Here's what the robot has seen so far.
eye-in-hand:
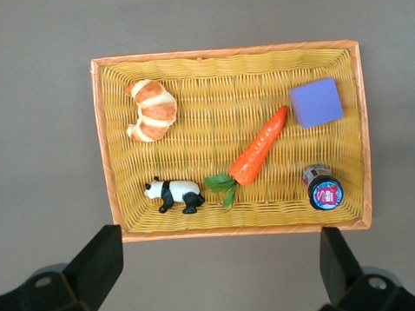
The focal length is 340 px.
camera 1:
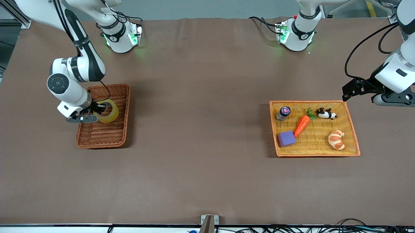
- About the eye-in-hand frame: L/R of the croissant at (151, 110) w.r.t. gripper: left
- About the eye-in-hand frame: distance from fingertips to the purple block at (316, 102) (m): 0.355
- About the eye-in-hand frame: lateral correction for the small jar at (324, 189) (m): 0.126 right
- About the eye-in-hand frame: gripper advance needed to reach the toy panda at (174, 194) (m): 0.365
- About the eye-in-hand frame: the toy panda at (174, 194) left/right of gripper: left
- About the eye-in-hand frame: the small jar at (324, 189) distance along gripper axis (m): 0.308
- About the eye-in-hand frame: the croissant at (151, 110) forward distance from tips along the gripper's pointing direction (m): 0.347
